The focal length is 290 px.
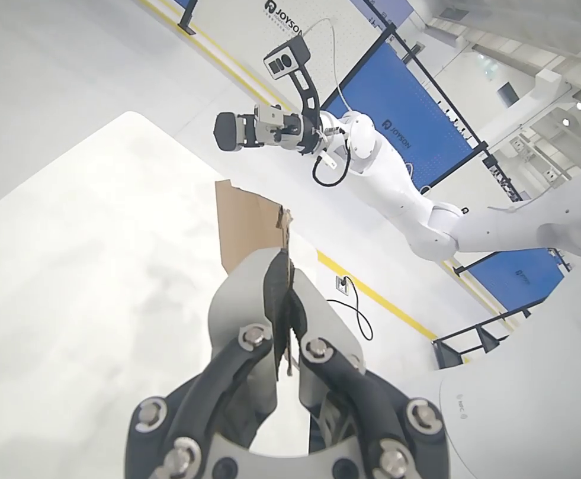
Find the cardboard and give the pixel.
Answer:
[245, 221]

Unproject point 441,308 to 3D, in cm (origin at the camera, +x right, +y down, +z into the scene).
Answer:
(159.5, 71.8, 290.4)

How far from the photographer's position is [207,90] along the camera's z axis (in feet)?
7.68

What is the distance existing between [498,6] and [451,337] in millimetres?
6135

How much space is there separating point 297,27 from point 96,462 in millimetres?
3161

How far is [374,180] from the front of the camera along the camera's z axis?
1.824 ft

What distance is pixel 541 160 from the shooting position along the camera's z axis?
4472 mm

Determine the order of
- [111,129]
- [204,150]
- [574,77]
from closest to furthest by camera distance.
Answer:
[111,129]
[204,150]
[574,77]

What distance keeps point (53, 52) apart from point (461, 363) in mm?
3535

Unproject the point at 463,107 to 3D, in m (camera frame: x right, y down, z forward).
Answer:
(2.929, -2.239, 4.940)

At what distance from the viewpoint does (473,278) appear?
397.0 cm

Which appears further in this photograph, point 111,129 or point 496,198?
point 496,198

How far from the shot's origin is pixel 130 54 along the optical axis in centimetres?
194.2

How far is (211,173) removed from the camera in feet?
2.40

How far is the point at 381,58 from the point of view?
2.67 metres

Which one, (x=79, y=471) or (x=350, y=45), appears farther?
(x=350, y=45)

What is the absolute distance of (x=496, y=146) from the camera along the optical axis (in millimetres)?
4559

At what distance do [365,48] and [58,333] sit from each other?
306.0cm
